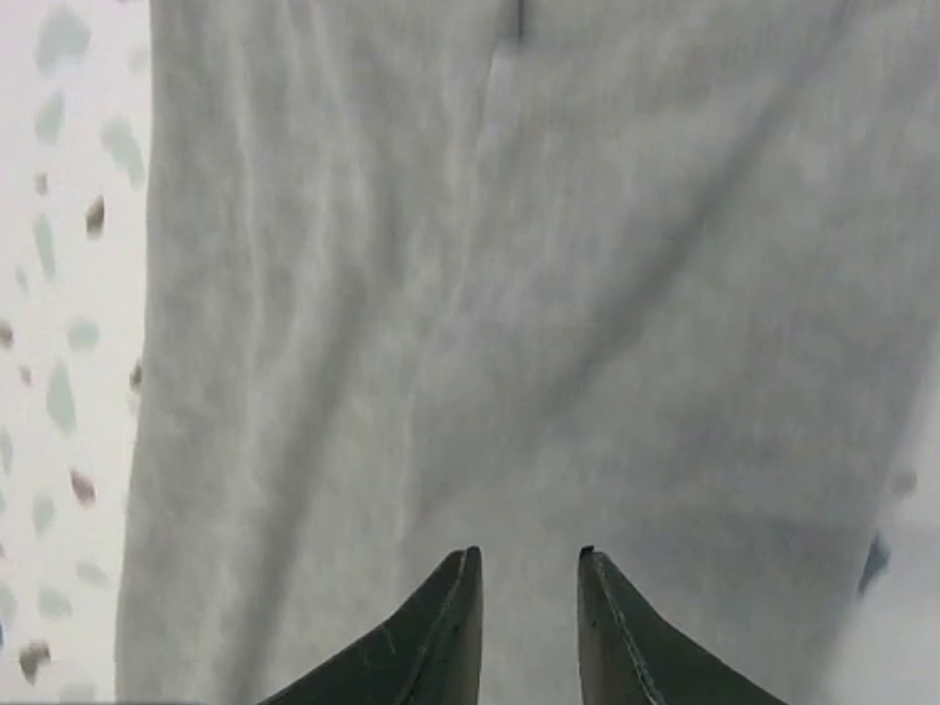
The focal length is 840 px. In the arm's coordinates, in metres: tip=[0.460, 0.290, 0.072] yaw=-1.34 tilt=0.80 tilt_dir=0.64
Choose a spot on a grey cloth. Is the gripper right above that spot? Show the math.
Grey cloth: pixel (599, 279)
Where the gripper would land: (617, 514)
Error right in the picture ≈ -0.003 m
Error up in the picture ≈ 0.054 m
Picture right, in the arm's axes = (cos(yaw), sin(yaw)) = (cos(-1.34), sin(-1.34)) = (0.229, -0.973)
Picture up, in the arm's axes = (-sin(yaw), cos(yaw)) = (0.973, 0.229)
Move = error right * picture right + error up * picture up = -0.003 * (0.229, -0.973) + 0.054 * (0.973, 0.229) = (0.052, 0.015) m
Goal = tip + move = (0.460, 0.290) + (0.052, 0.015) = (0.512, 0.305) m
Distance to move = sqrt(0.052^2 + 0.015^2) = 0.054 m
Lined up (within 0.02 m)? 0.054 >= 0.02, so no
